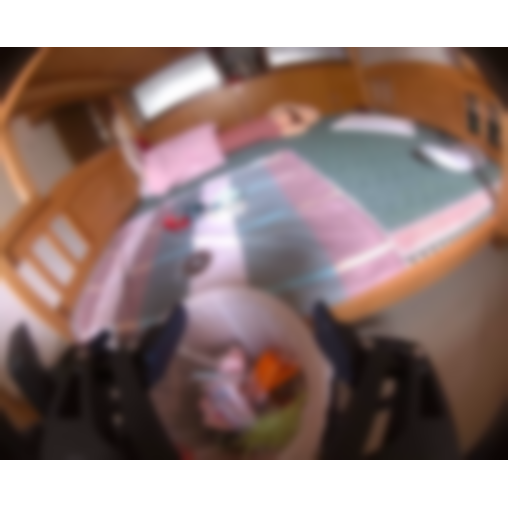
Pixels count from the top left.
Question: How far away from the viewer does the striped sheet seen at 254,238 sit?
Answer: The striped sheet seen at 254,238 sits 43.6 centimetres from the camera.

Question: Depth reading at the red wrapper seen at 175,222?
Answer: Along the camera's viewing axis, the red wrapper seen at 175,222 is 59.7 centimetres out.

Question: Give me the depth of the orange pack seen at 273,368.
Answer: From where the picture was taken, the orange pack seen at 273,368 is about 24.4 centimetres away.

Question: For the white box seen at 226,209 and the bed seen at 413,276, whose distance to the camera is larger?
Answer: Between the white box seen at 226,209 and the bed seen at 413,276, the more distant from the lens is the white box.

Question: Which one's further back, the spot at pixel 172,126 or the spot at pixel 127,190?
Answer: Comparing the spot at pixel 127,190 and the spot at pixel 172,126, the more distant object is the spot at pixel 172,126.

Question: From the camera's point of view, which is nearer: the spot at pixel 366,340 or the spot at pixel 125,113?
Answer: The nearer to the camera, of the spot at pixel 366,340 and the spot at pixel 125,113, is the spot at pixel 366,340.

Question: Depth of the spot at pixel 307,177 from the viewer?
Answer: As far as I can tell, the spot at pixel 307,177 is 54.3 centimetres from the camera.

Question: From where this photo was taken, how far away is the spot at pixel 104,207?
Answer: The spot at pixel 104,207 sits 80.4 centimetres from the camera.

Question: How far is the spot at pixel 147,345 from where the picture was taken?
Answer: In camera coordinates, the spot at pixel 147,345 has a depth of 7.6 centimetres.

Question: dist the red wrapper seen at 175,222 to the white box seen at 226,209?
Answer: The distance of the red wrapper seen at 175,222 from the white box seen at 226,209 is about 18.5 centimetres.

